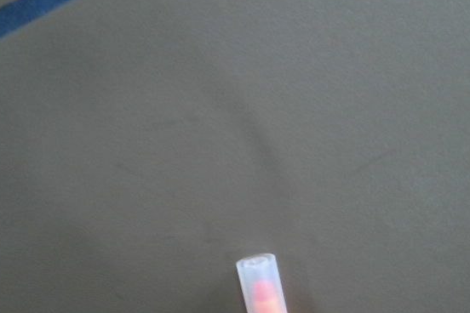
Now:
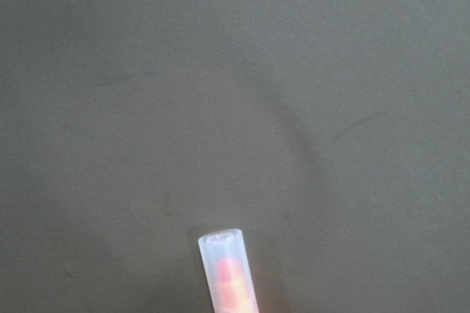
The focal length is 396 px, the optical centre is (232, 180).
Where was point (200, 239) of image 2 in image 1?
[238, 263]
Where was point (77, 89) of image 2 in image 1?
[129, 133]
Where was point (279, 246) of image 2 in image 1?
[308, 268]
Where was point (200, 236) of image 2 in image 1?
[238, 260]
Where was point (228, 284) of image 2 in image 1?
[264, 303]
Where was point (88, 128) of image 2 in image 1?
[138, 166]
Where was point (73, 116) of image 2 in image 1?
[125, 156]
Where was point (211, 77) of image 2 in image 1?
[246, 121]
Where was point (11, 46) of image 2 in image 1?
[70, 97]
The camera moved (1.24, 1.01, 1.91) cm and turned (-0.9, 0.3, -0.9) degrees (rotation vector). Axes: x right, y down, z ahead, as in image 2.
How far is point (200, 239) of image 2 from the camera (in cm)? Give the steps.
In image 1: (238, 263)
Lens distortion: small
With the camera's turn undone = (238, 263) rotated by (0.9, -0.3, 0.9) degrees = (235, 257)
Disparity in x = 235 - 200 = 35 px
Pixels from centre = 235 - 232 = 3 px
Depth = (focal length * move right - pixels from centre * move ahead) / disparity = (396 * 1.24 - 3 * 1.91) / 35 = (491.04 - 5.73) / 35 = 485.31 / 35 = 13.9 cm
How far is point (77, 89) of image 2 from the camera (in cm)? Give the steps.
In image 1: (129, 133)
Lens distortion: small
With the camera's turn undone = (129, 133) rotated by (0.9, -0.3, 0.9) degrees = (127, 125)
Disparity in x = 127 - 77 = 50 px
Pixels from centre = 127 - 232 = -105 px
Depth = (focal length * move right - pixels from centre * move ahead) / disparity = (396 * 1.24 - (-105) * 1.91) / 50 = (491.04 - (-200.55)) / 50 = 691.59 / 50 = 13.8 cm
